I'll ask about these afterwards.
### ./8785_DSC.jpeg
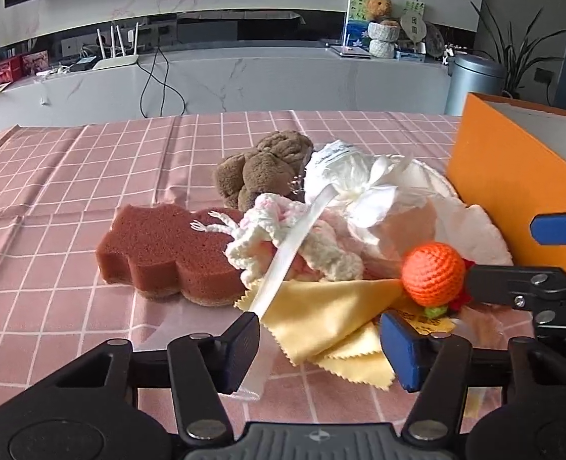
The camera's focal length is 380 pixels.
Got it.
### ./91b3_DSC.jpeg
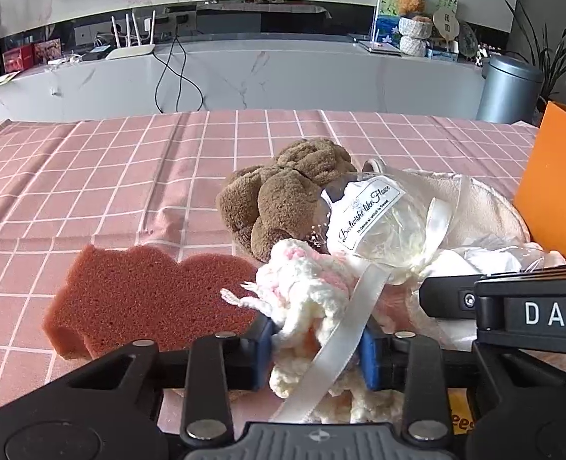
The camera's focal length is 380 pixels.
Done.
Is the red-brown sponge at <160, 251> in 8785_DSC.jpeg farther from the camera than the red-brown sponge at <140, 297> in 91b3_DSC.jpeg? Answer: yes
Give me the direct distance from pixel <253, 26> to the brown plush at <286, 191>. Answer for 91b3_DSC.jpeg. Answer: 152.0 cm
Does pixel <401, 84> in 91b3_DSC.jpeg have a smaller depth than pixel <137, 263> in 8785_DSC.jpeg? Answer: no
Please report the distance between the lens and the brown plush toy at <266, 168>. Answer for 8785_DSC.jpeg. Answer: 31.1 cm
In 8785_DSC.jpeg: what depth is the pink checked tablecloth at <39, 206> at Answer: 36.5 cm
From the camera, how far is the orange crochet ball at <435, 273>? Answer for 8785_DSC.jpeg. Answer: 21.2 cm
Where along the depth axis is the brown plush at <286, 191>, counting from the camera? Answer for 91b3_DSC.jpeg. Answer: 22.3 cm
